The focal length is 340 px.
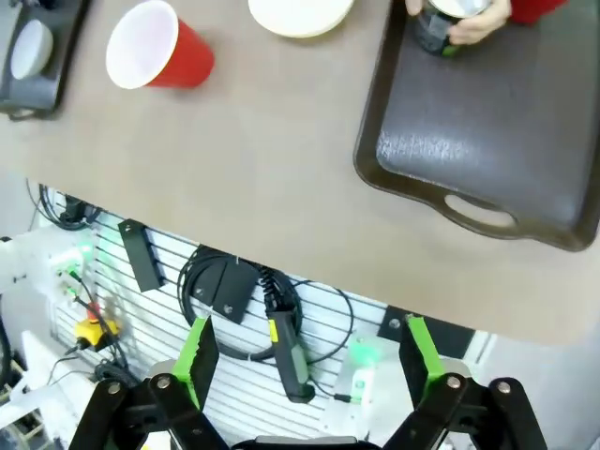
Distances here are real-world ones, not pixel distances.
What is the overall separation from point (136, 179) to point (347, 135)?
29.4 cm

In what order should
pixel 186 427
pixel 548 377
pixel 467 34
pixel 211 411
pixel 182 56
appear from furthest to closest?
pixel 548 377
pixel 211 411
pixel 182 56
pixel 467 34
pixel 186 427

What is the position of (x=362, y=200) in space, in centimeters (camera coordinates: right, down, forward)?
(6.2, -3.4, 36.2)

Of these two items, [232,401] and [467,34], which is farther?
[232,401]

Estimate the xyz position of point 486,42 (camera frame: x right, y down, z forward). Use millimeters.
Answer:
(194, -202, 288)

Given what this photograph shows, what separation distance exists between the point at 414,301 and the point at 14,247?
736 mm

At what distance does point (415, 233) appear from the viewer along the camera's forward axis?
1.161 ft

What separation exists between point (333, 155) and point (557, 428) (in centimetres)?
188.0

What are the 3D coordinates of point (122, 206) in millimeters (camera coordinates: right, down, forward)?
(-267, -37, 450)

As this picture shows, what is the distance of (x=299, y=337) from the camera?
577 mm

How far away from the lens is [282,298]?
554 mm

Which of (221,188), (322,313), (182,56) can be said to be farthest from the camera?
(322,313)

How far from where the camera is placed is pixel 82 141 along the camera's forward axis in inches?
17.81

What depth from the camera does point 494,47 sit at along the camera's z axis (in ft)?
0.940

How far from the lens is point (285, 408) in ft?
2.027

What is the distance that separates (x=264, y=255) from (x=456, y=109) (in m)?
0.272

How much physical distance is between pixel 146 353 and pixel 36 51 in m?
0.668

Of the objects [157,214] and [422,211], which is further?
[157,214]

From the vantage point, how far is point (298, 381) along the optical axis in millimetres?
539

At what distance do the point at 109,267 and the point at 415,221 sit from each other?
25.17 inches

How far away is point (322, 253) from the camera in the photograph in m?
0.385

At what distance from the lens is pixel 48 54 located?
1.387 ft

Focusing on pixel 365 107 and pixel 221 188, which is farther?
pixel 221 188
